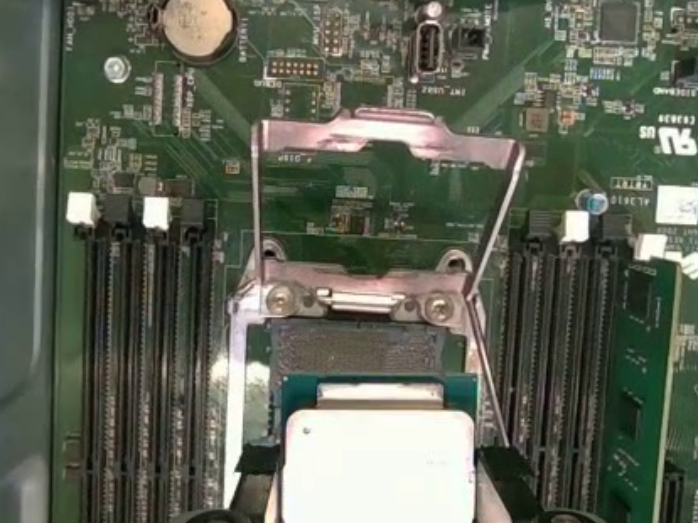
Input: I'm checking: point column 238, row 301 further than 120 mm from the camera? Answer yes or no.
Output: yes
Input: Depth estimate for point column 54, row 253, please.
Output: 197 mm
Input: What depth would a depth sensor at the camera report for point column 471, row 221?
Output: 201 mm
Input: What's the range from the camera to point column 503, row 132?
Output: 198 mm
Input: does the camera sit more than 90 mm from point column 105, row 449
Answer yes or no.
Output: yes
